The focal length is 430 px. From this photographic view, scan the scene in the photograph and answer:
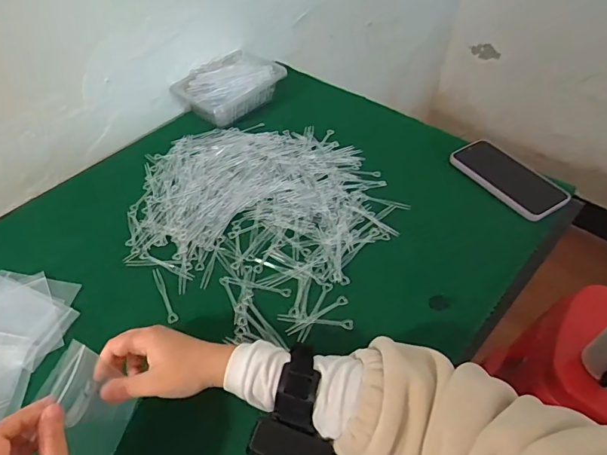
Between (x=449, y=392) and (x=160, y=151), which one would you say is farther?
(x=160, y=151)

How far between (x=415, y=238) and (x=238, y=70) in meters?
0.432

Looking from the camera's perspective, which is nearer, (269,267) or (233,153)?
(269,267)

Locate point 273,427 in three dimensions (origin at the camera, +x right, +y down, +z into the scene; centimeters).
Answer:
(-2.8, 18.1, 39.1)

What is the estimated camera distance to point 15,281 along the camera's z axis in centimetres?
53.3

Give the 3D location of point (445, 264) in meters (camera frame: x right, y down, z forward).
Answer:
(0.176, 0.046, 0.562)

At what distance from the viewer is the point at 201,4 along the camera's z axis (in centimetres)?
74.8

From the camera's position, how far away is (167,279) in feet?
1.788

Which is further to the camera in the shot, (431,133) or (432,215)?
(431,133)

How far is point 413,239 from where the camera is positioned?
1.921 ft

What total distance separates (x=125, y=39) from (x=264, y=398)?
57.6 centimetres

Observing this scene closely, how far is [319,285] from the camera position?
21.34 inches

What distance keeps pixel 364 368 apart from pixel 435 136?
1.453 ft

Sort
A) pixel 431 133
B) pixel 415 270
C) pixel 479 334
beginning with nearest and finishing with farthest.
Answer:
pixel 479 334 < pixel 415 270 < pixel 431 133

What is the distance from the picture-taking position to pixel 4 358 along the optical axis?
46.4 cm

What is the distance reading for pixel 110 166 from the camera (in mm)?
692

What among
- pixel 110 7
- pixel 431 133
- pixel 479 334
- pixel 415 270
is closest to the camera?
pixel 479 334

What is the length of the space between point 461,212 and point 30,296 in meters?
0.569

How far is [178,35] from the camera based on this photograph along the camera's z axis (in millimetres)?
734

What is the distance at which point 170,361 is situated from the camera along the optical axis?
1.304ft

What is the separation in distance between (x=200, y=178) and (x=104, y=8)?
283 mm

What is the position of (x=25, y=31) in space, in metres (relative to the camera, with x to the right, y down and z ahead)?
(-0.367, -0.259, 0.545)

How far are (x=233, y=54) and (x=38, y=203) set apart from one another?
435 millimetres
